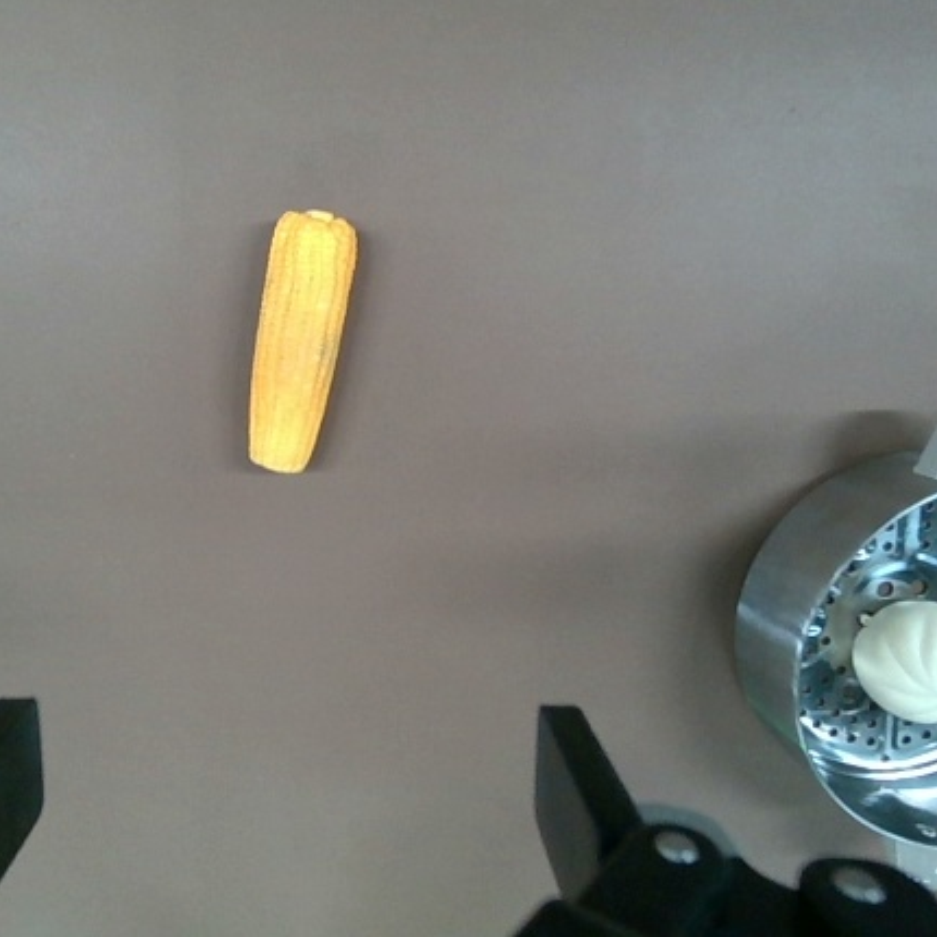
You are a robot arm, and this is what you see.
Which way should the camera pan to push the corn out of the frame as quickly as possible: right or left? right
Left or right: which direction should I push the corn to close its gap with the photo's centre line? right
